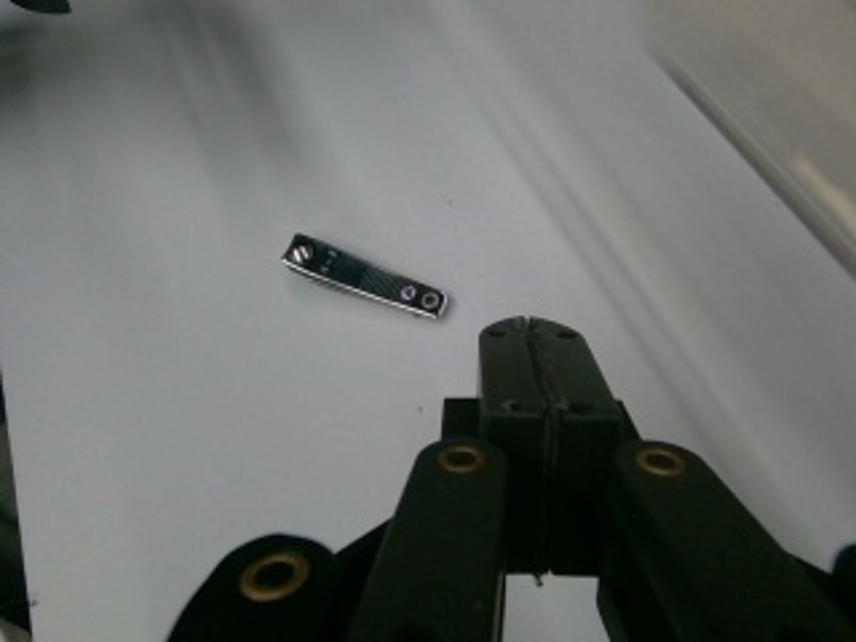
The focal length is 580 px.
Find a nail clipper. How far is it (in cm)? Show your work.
Position in the image: (362, 276)
Edge pixels: (288, 248), (442, 310)
Apparent size = √((442 - 288)² + (310 - 248)²) = 166 px
Physical size ≈ 5.6 cm
Depth = focal length × physical size / apparent size = 580 × 5.6 / 166 = 19.6 cm
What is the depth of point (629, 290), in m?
0.177
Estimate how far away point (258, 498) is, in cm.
17.8
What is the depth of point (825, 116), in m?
0.185
